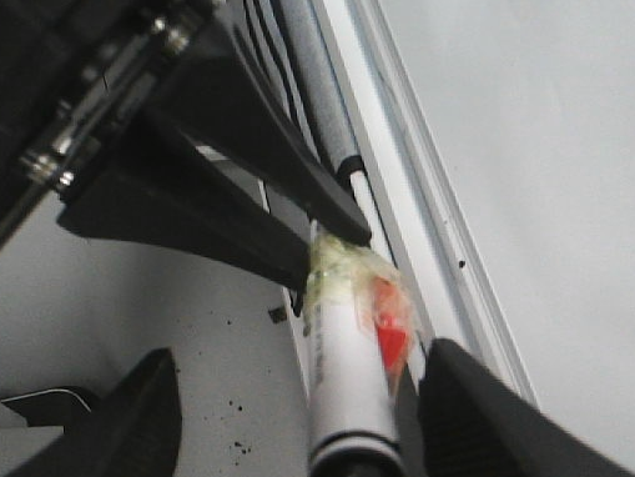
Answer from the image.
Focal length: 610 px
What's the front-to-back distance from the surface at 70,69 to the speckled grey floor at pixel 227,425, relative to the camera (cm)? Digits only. 93.8
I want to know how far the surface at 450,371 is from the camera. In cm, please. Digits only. 9.9
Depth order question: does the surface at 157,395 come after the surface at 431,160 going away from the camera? no
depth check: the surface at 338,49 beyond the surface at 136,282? no
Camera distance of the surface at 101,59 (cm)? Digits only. 12.4
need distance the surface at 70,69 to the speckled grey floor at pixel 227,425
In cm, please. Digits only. 100.7
